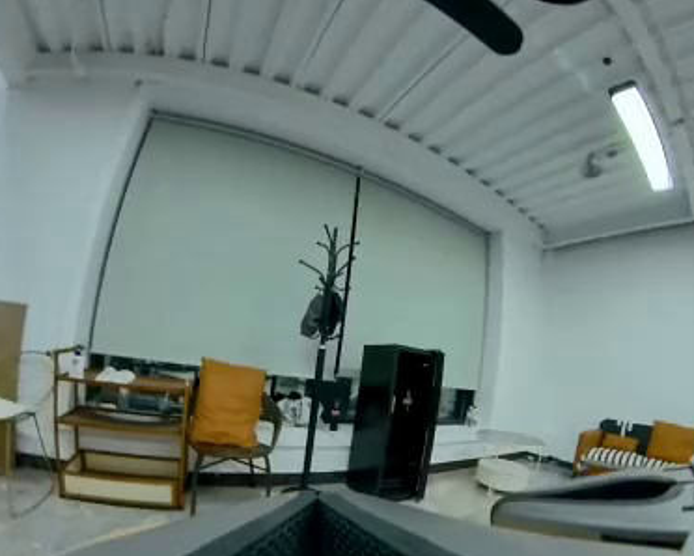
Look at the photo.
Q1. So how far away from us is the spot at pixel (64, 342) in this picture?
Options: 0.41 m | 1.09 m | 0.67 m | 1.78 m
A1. 1.09 m

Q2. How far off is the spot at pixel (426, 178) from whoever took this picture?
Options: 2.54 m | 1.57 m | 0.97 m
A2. 2.54 m

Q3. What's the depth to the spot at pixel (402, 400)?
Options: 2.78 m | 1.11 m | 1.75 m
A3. 1.75 m

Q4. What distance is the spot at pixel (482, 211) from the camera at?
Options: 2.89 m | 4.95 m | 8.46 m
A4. 2.89 m

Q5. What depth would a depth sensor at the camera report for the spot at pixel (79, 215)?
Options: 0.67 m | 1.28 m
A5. 1.28 m

